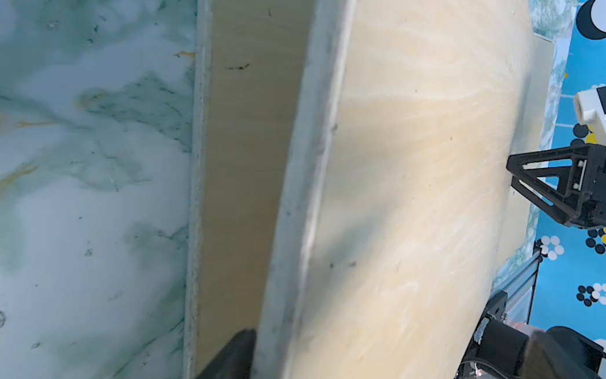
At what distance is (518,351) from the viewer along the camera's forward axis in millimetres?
476

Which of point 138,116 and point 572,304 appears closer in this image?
point 138,116

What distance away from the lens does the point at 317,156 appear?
0.071 m

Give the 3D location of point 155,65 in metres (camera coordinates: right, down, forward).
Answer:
(-0.058, -0.049, 0.170)

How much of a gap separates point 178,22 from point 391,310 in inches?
5.41

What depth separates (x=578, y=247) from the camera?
0.699 m

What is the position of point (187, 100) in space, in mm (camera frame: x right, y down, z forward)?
(-49, -38, 183)

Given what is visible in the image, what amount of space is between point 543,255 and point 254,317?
28.96 inches

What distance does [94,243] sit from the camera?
0.177 meters

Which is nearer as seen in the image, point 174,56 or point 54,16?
point 54,16

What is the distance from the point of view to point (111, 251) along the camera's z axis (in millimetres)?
182

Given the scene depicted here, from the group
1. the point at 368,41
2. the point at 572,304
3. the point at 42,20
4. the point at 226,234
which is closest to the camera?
the point at 368,41

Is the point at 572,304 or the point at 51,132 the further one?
the point at 572,304

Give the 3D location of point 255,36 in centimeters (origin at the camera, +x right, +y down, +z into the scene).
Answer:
(-2.2, -7.1, 19.2)

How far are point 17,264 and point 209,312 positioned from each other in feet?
0.275

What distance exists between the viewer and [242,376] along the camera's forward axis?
0.306 ft

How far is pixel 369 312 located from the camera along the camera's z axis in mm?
115

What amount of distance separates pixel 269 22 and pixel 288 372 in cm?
15.9

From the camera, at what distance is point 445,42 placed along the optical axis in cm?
12.0

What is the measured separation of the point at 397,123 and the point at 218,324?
16.4 centimetres

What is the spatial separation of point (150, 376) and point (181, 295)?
36 millimetres

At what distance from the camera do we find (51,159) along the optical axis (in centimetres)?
15.9

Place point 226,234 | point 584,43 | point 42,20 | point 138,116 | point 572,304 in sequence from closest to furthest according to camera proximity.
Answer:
point 42,20
point 138,116
point 226,234
point 584,43
point 572,304
